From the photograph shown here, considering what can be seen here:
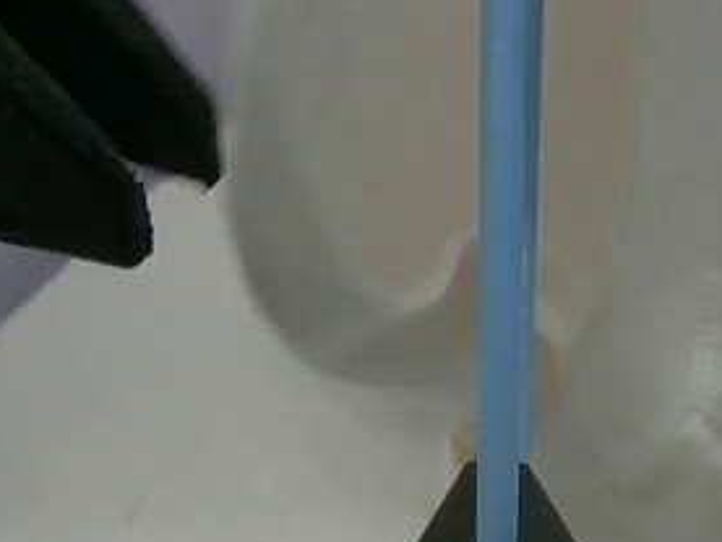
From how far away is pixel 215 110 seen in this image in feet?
0.42

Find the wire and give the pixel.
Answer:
(512, 95)

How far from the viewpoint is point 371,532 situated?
21.07 inches

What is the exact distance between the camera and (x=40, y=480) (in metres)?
0.68

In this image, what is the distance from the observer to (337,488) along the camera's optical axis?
22.29 inches

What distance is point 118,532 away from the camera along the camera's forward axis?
24.11 inches

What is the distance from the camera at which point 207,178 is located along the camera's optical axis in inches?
5.23

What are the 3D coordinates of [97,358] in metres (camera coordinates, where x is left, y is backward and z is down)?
(0.180, -0.743, 0.062)

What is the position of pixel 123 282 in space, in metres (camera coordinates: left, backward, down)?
(0.174, -0.797, 0.010)

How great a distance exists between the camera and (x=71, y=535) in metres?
0.63

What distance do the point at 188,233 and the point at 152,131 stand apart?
68.7 centimetres

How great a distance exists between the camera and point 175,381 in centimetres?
68.8

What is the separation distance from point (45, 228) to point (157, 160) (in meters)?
0.02
